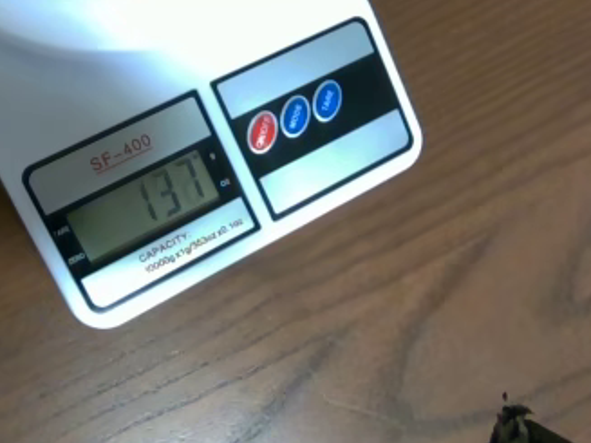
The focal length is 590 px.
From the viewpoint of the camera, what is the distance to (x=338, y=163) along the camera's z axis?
229 millimetres

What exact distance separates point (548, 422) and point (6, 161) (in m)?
0.247

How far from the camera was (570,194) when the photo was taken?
0.935 ft

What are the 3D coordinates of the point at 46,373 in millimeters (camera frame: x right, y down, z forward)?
(-90, 55, 200)

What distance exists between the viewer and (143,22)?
0.192m

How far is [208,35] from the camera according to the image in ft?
0.684

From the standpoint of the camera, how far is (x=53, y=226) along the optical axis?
0.187 metres

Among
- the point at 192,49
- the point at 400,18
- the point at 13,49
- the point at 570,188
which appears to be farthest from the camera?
the point at 570,188

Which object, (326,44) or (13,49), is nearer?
(13,49)

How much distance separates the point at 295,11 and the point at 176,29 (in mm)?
47

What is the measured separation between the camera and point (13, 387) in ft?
0.640

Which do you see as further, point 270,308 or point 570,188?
point 570,188

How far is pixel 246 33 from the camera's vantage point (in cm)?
21.4

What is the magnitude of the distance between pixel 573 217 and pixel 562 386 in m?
0.076

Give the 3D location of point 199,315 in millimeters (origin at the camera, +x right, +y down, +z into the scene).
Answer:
(-37, 36, 221)

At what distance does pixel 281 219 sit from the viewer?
0.219 metres

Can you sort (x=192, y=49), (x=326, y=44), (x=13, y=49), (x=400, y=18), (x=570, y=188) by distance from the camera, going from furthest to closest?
(x=570, y=188)
(x=400, y=18)
(x=326, y=44)
(x=192, y=49)
(x=13, y=49)

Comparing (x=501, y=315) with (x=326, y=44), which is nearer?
(x=326, y=44)

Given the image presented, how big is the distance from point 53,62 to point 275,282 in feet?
0.377

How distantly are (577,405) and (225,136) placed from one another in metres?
0.198

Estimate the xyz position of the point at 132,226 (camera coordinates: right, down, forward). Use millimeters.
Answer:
(-57, 2, 198)

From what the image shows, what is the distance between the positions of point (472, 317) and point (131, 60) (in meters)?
0.175

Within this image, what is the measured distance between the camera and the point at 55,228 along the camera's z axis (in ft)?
0.615
